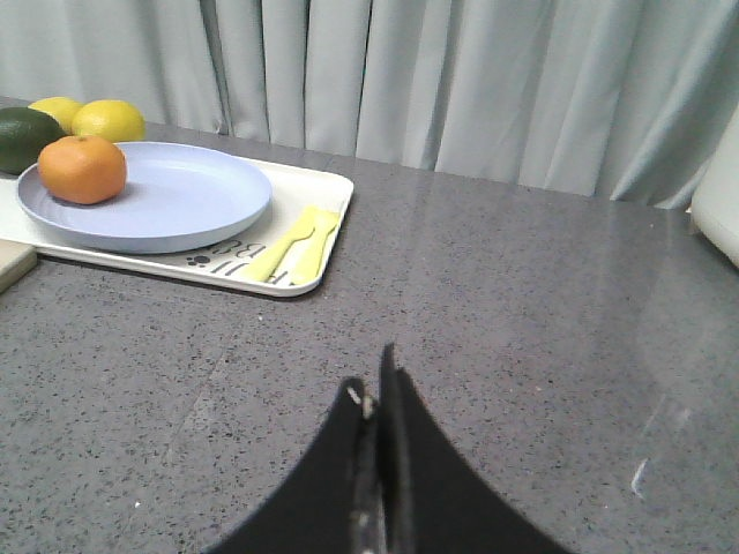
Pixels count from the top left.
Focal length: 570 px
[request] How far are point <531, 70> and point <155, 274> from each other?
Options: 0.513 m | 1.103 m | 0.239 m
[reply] 0.513 m
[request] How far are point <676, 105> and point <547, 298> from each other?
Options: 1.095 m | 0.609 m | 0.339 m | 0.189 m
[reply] 0.339 m
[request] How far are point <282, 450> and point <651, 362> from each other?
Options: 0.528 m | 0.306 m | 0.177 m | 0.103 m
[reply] 0.306 m
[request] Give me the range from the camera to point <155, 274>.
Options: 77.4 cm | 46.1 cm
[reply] 46.1 cm
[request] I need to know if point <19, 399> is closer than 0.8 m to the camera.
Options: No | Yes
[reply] Yes
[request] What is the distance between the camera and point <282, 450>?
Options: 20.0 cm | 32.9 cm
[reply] 32.9 cm
